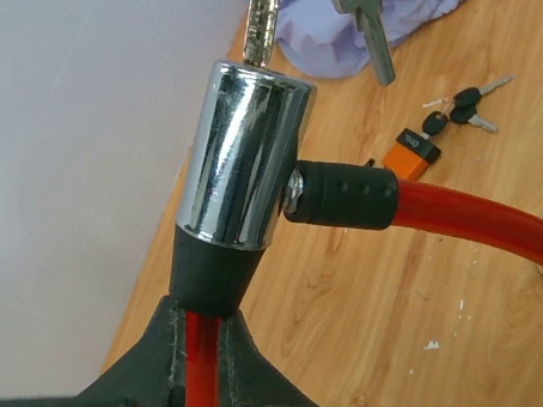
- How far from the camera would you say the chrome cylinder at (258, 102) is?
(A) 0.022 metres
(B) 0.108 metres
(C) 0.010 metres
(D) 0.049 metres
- (B) 0.108 metres
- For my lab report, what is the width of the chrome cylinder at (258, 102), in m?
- 0.023 metres.
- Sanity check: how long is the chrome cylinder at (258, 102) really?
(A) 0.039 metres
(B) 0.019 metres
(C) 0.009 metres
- (A) 0.039 metres
